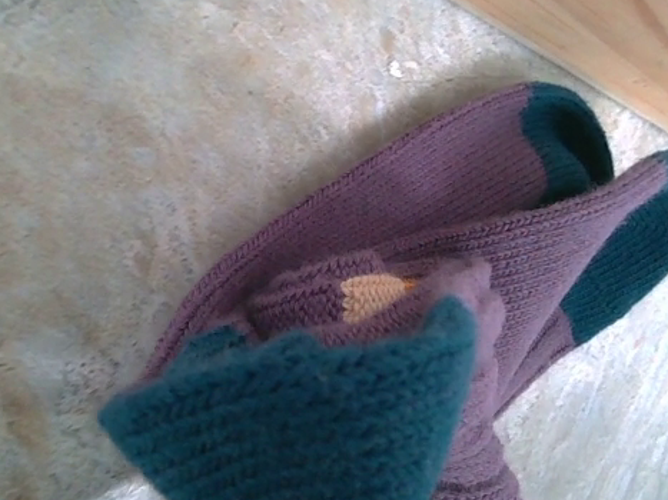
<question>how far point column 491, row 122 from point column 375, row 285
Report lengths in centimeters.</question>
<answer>about 5.8cm</answer>
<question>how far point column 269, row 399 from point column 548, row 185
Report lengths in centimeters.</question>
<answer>about 10.3cm</answer>
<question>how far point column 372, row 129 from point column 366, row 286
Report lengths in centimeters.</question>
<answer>about 4.0cm</answer>
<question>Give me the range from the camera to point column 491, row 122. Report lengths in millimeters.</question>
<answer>about 127mm</answer>
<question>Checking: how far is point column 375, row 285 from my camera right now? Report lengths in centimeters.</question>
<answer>about 8.9cm</answer>
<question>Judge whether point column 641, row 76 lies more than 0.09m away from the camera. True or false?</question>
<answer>true</answer>
